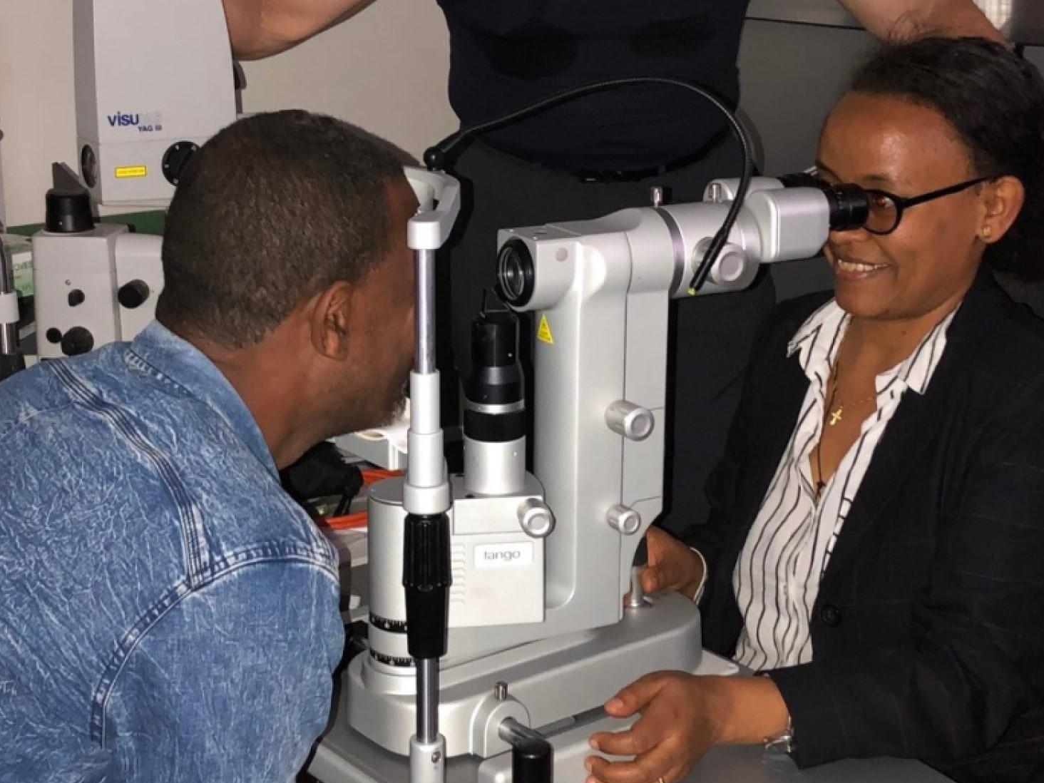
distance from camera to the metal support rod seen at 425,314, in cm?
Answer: about 182 cm
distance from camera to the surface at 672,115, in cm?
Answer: about 277 cm
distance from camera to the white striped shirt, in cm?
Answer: about 240 cm
